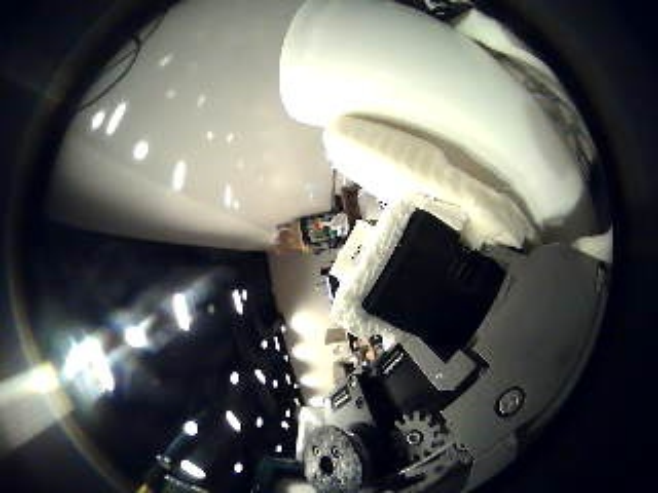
From the lens, the point at [303, 235] is about 257cm away.
From the point at [303, 235] to the point at [293, 360] it is 671cm.
The distance between the lens and the point at [340, 374] is 514cm.
Looking through the camera, the point at [212, 305] is about 336cm away.
The 3D distance between the point at [340, 374] and the point at [212, 305] comes to 544cm.
Of the two, the point at [321, 200] and the point at [262, 374], the farther is the point at [262, 374].
